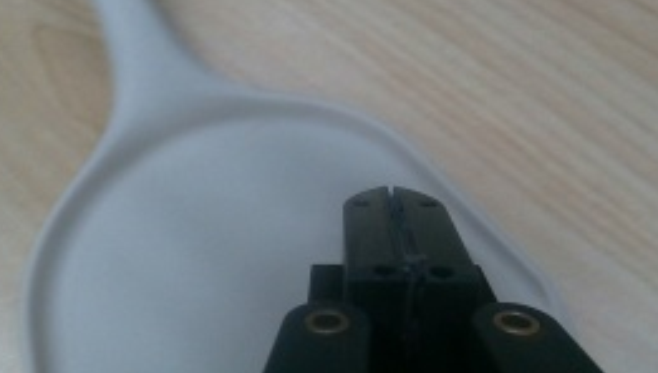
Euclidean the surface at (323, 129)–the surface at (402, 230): 0.053 meters
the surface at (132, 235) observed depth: 0.116 meters
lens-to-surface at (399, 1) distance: 0.167 meters
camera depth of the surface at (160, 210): 0.116 meters
